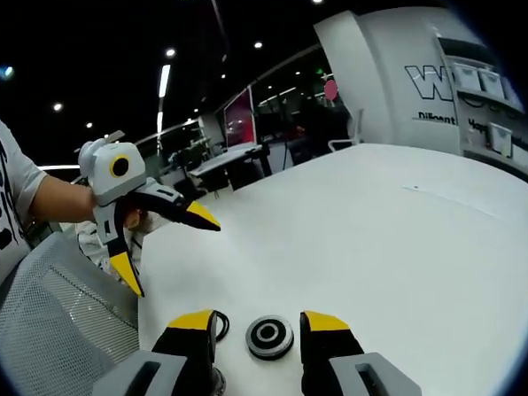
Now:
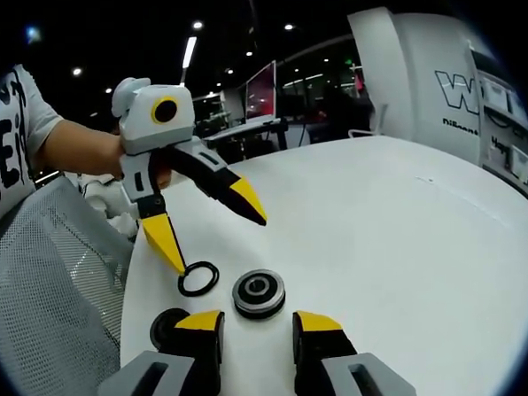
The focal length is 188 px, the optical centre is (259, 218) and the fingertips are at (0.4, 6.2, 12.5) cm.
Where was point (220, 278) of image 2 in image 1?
[230, 325]
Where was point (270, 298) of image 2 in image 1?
[280, 342]
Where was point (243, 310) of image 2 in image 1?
[257, 354]
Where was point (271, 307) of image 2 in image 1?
[282, 350]
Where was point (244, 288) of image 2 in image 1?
[256, 335]
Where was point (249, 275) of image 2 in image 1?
[259, 321]
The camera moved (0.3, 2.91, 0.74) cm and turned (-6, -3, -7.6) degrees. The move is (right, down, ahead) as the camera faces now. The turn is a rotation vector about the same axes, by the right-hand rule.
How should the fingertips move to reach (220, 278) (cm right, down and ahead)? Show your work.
Same point in image 1: (230, 325)
Lens distortion: too large to triangulate
Depth by eye ~ 18.0 cm
Right of the camera ~ -3.9 cm
Down from the camera ~ 6.1 cm
Offset = (right, down, depth) - fingertips = (-3.9, 6.1, 18.0) - (0.4, 6.2, 12.5) = (-4.3, -0.1, 5.5) cm
Is that point where the fingertips would close? no
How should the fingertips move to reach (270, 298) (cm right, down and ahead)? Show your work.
Same point in image 1: (280, 342)
Lens distortion: too large to triangulate
Depth by eye ~ 13.1 cm
Right of the camera ~ 0.9 cm
Down from the camera ~ 5.9 cm
Offset = (right, down, depth) - fingertips = (0.9, 5.9, 13.1) - (0.4, 6.2, 12.5) = (0.5, -0.3, 0.6) cm
Is that point where the fingertips would close? maybe
